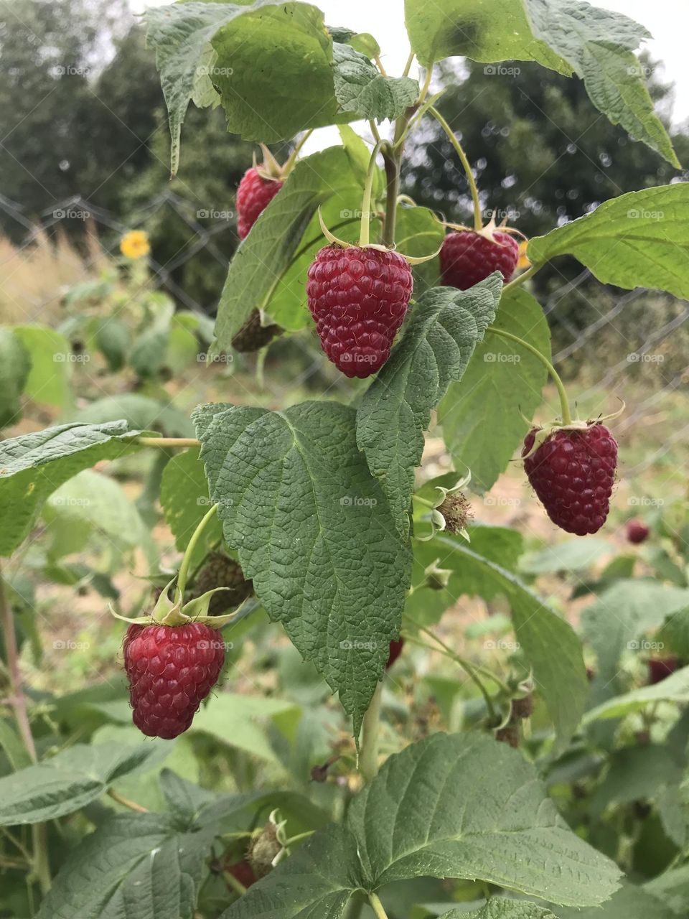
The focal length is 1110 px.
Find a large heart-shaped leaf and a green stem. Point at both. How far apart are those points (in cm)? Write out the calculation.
Large heart-shaped leaf: at (310, 535), depth ≈ 19.8 cm
Green stem: at (464, 164), depth ≈ 23.7 cm
Difference across the image ≈ 8.3 cm
Depth difference = 23.7 − 19.8 = 3.9 cm
Straight-line distance = √(difference across the image² + depth difference²) = √(8.3² + 3.9²) = 9.2 cm
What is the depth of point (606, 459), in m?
0.234
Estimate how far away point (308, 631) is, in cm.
19.4
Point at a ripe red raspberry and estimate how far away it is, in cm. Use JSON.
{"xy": [358, 304], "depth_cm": 20.0}
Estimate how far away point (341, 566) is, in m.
0.197
